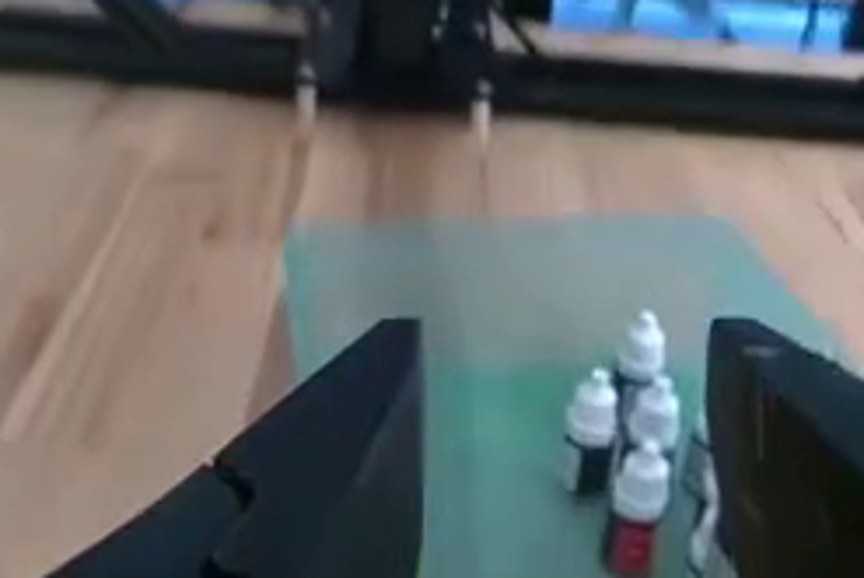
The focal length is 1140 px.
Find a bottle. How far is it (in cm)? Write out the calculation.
Position in the image: (641, 481)
Edge pixels: (624, 577), (650, 443)
Apparent size = √((650 - 624)² + (577 - 443)²) = 136 px
Physical size ≈ 4.7 cm
Distance = focal length × physical size / apparent size = 1140 × 4.7 / 136 = 39.4 cm
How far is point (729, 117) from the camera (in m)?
0.730
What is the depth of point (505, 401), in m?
0.460
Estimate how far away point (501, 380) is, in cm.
47.2
